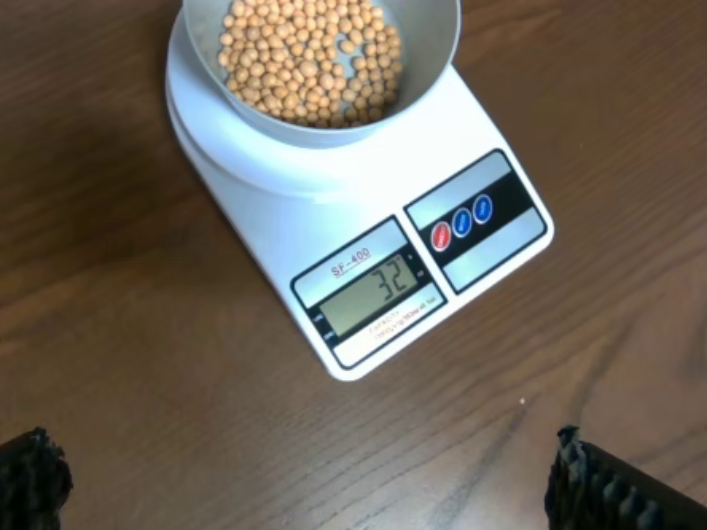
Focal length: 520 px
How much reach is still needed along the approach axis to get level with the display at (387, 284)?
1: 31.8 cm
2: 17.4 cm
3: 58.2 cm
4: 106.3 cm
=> 2
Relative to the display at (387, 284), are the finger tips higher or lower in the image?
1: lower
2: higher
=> 1
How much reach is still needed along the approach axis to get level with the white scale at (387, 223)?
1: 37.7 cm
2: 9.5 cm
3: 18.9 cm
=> 3
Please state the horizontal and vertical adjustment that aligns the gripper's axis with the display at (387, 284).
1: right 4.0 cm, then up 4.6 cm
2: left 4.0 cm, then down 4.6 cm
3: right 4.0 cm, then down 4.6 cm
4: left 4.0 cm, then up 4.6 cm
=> 3
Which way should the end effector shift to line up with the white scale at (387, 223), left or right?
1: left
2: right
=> 2
